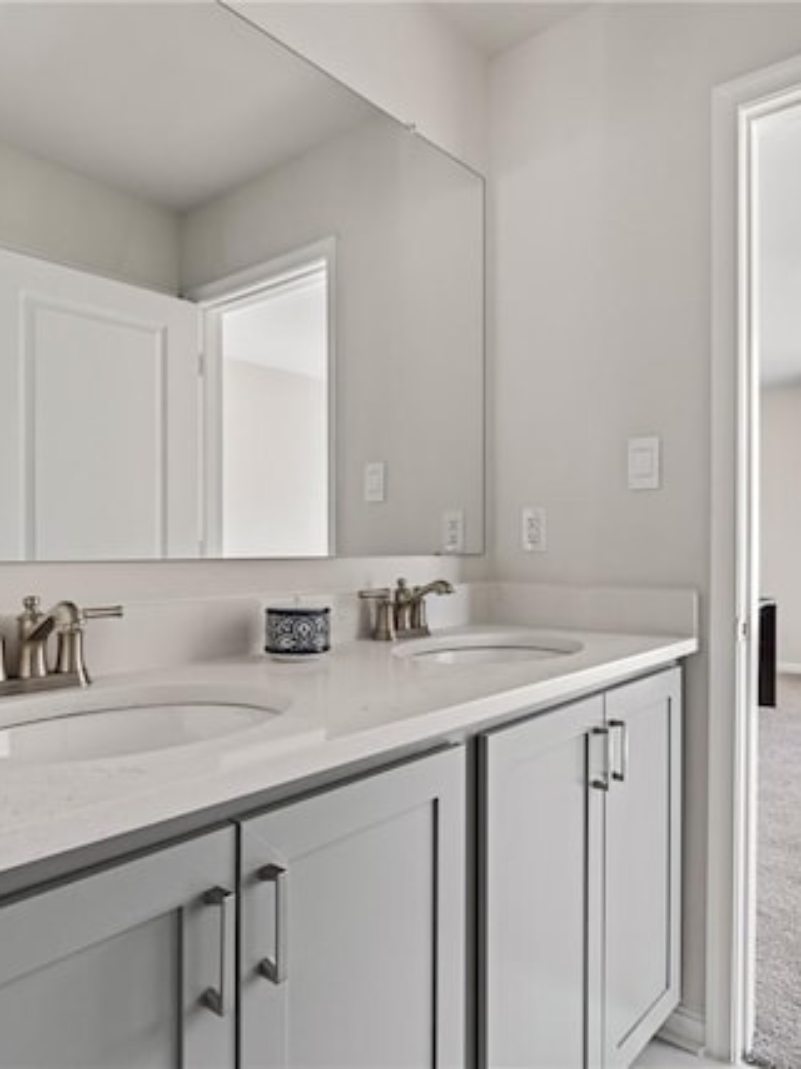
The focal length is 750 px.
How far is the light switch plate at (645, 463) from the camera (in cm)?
169.5
